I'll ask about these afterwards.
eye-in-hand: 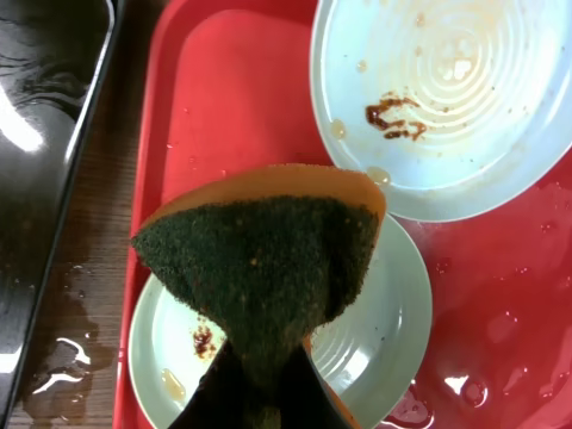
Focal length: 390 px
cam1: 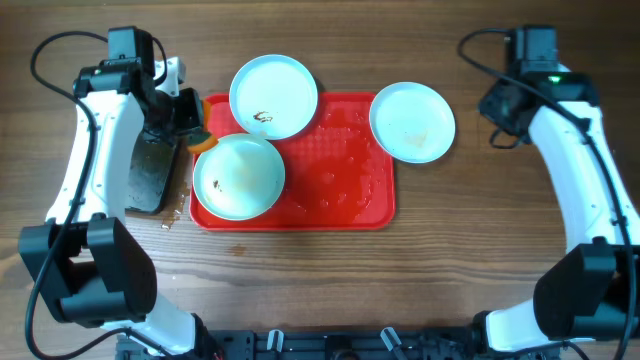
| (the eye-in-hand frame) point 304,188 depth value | 3.2 inches. |
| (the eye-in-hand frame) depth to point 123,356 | 8.4 inches. |
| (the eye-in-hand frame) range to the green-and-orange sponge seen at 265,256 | 3.0 inches. |
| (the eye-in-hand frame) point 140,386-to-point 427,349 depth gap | 2.7 inches. |
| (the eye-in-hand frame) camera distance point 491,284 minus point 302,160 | 2.4 inches. |
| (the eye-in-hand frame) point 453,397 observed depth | 12.1 inches. |
